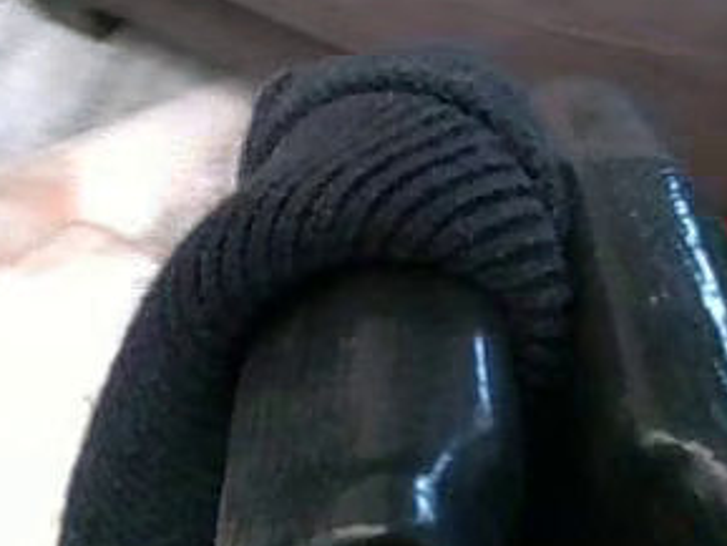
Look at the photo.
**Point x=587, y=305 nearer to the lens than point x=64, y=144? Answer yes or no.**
yes

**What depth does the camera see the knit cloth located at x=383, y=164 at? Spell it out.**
six centimetres

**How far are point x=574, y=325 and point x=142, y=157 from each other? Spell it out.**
one hundred one centimetres

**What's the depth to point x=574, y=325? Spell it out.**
six centimetres

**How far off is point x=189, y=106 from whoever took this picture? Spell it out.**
one hundred seven centimetres

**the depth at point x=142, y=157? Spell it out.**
one hundred four centimetres

